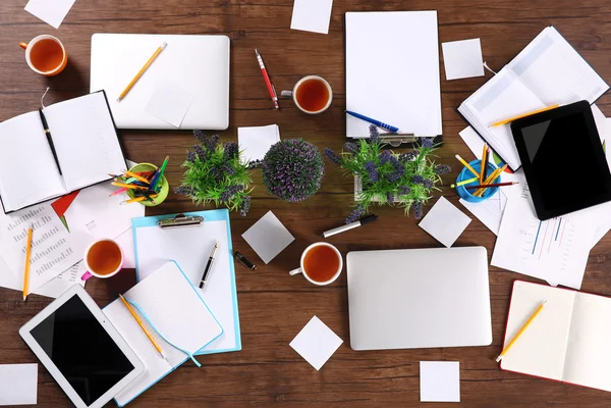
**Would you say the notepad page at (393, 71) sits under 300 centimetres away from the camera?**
Yes.

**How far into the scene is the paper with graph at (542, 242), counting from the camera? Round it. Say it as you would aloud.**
One hundred thirty-seven centimetres.

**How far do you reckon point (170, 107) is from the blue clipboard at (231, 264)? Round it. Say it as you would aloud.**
Thirty-eight centimetres.

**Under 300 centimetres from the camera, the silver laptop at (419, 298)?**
Yes.

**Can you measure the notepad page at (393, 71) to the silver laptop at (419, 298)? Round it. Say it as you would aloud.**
Fifty-two centimetres.

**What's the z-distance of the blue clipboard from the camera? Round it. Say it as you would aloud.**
One hundred thirty-five centimetres.

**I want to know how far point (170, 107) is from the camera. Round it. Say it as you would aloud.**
One hundred thirty-four centimetres.

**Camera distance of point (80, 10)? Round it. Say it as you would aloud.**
One hundred thirty-eight centimetres.

